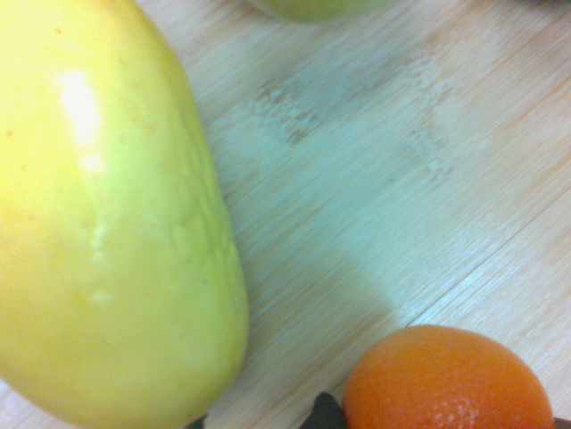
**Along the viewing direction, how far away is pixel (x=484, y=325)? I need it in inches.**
6.2

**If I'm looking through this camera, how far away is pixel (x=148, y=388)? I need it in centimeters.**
10.1

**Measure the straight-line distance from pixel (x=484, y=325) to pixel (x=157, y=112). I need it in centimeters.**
11.2

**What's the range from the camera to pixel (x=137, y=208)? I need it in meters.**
0.093

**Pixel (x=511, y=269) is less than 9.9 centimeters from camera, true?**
No.

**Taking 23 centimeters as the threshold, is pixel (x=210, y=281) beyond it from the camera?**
No.

